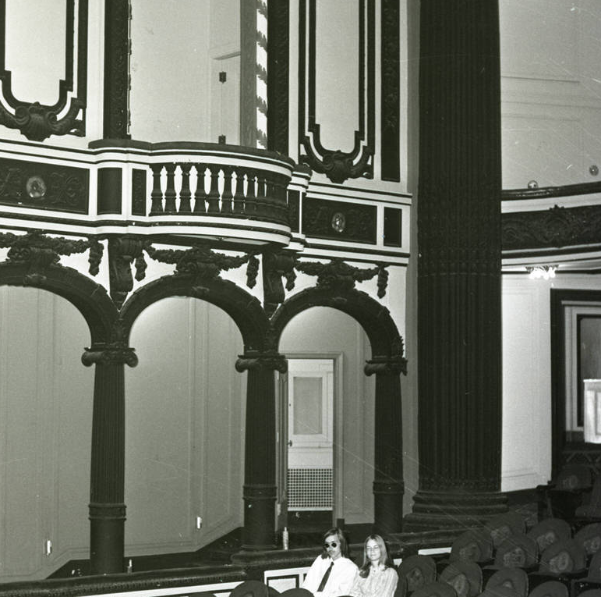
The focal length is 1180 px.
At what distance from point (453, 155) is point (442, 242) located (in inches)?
33.1

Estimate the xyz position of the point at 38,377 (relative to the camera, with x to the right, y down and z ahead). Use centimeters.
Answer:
(-259, 78, 1157)

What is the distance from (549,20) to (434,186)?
13.6 feet

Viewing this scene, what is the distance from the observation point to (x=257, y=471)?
1087cm

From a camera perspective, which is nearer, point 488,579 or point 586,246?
point 488,579

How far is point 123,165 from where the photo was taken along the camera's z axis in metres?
9.92

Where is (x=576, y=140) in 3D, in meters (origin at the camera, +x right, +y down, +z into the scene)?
(3.38, -1.93, 14.85)

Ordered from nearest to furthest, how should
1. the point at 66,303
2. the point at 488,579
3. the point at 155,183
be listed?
the point at 488,579 → the point at 155,183 → the point at 66,303

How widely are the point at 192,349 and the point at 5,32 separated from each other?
4581 millimetres

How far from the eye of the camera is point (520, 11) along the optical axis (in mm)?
14629

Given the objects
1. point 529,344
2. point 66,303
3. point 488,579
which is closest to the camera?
point 488,579

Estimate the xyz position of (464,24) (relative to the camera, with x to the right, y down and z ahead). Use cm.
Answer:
(159, -266, 1169)

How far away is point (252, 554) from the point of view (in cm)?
992

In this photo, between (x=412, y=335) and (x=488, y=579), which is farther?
(x=412, y=335)

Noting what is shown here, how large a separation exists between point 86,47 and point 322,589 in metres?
5.04

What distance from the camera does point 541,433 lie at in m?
14.1

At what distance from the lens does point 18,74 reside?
31.2 ft

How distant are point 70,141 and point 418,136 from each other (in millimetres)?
3914

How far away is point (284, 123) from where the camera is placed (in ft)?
37.4

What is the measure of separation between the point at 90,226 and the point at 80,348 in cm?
237

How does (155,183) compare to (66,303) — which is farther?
(66,303)

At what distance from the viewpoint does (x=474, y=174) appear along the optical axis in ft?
37.9

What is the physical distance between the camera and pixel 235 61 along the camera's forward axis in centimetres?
1306
